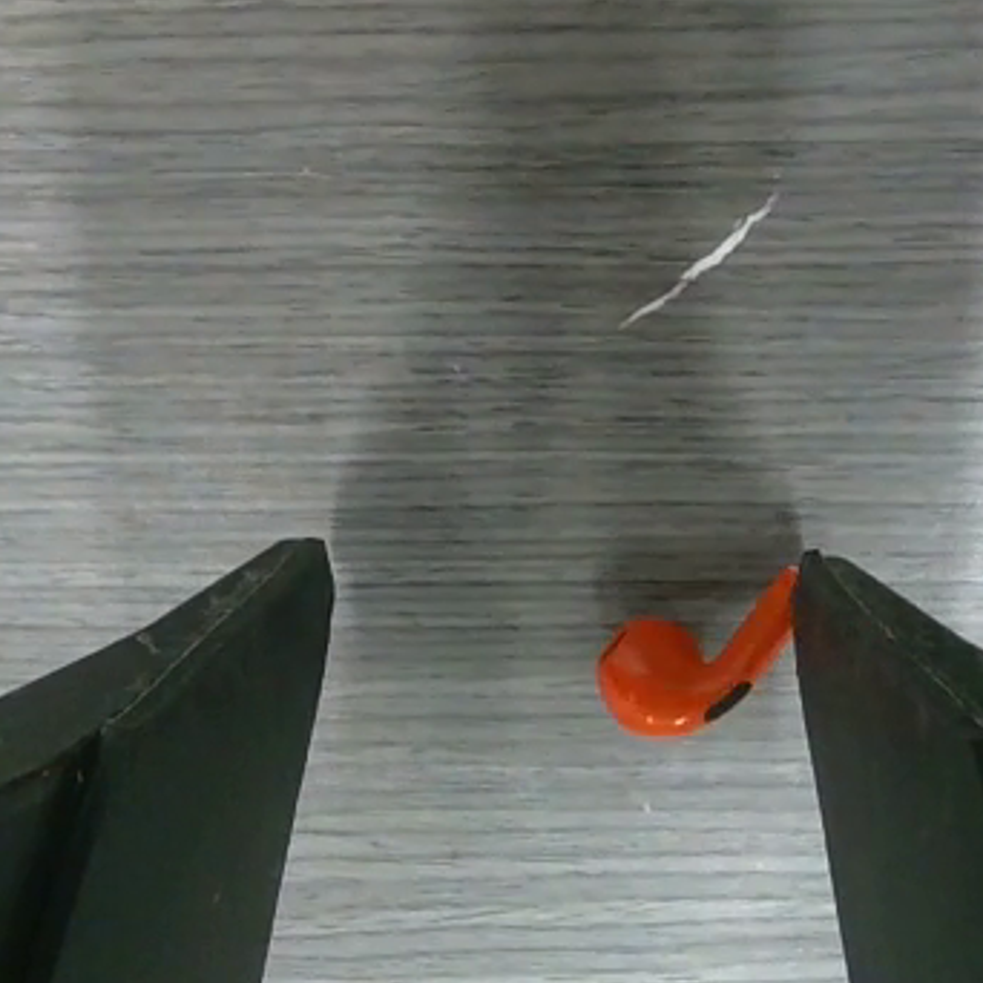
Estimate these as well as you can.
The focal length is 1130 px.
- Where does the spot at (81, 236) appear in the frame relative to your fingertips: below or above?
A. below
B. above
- B
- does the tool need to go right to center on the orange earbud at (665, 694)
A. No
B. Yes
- B
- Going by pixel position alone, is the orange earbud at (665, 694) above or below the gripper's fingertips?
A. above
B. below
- B
